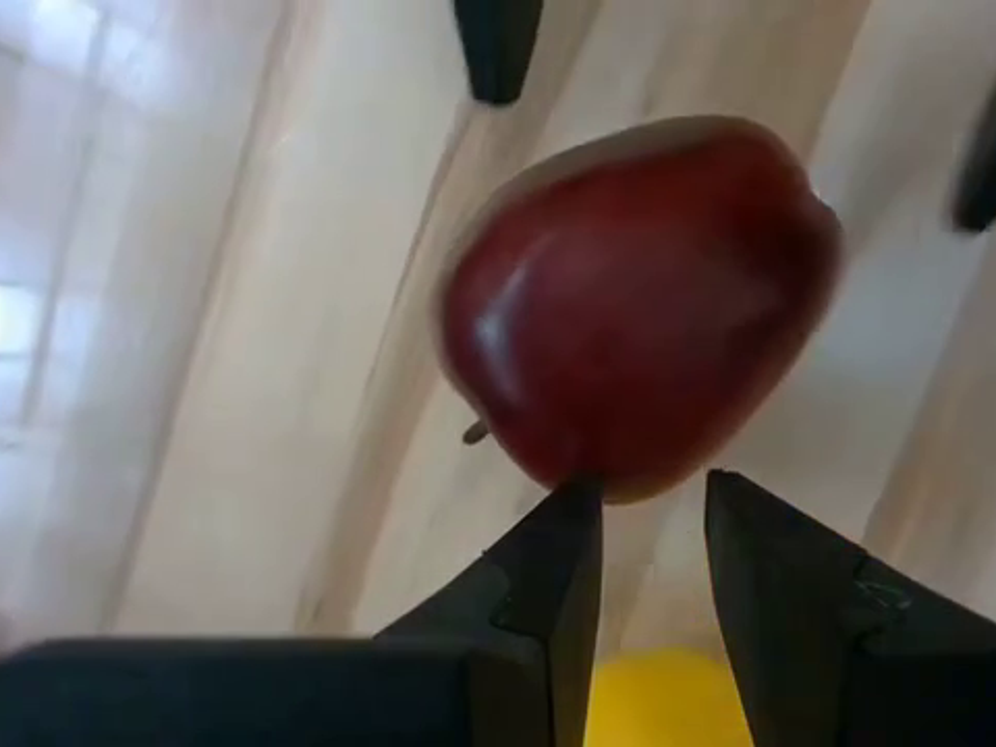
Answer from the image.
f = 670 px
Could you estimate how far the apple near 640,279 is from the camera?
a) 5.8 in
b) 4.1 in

b

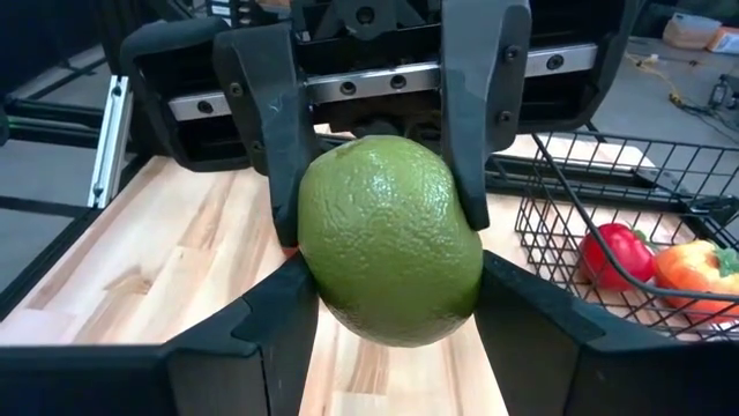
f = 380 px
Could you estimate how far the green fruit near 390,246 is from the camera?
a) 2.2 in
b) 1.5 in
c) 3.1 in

c

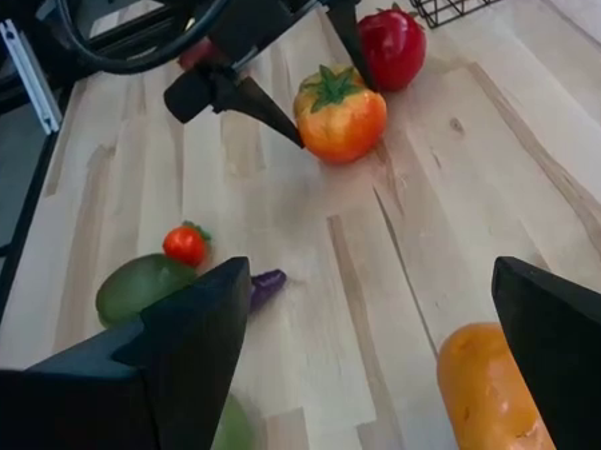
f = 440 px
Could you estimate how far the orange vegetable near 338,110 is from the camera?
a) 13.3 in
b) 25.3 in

a

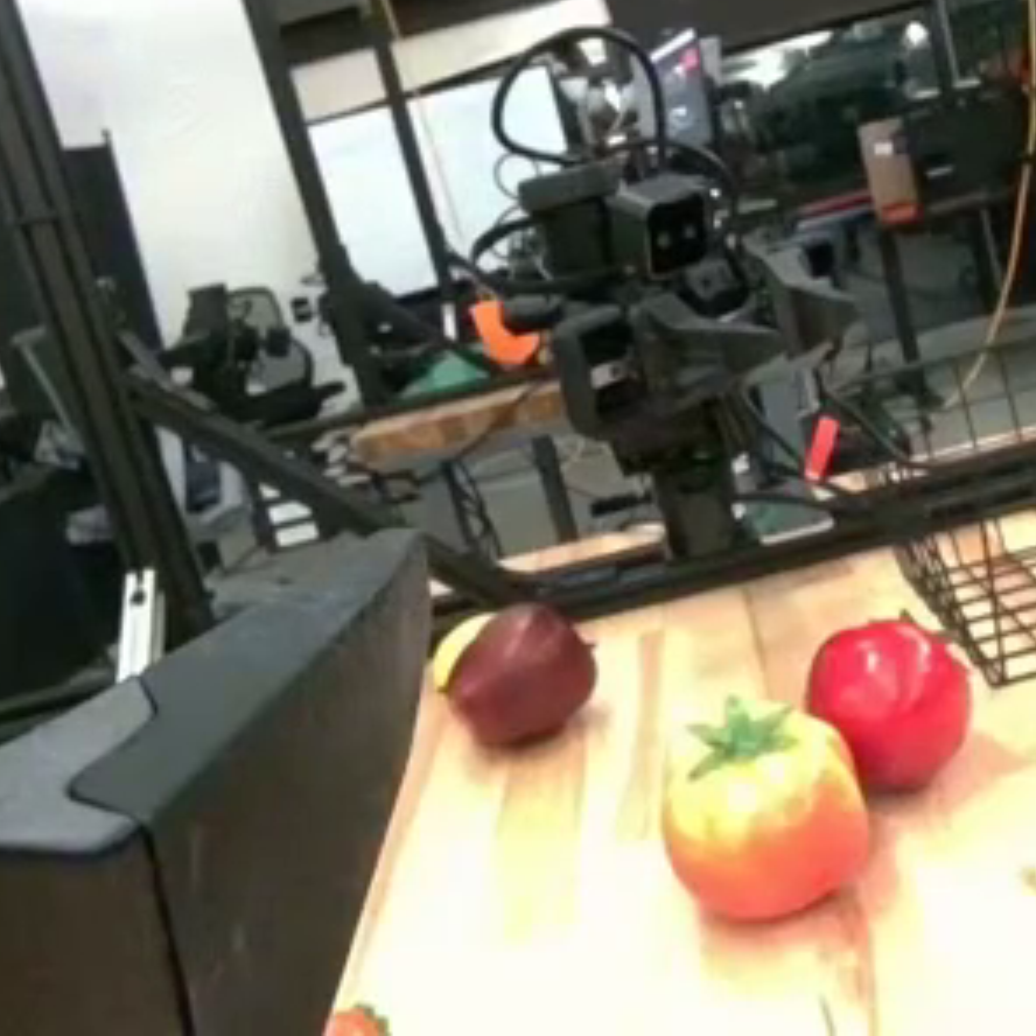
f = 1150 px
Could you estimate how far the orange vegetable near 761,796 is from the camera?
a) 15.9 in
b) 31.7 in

a

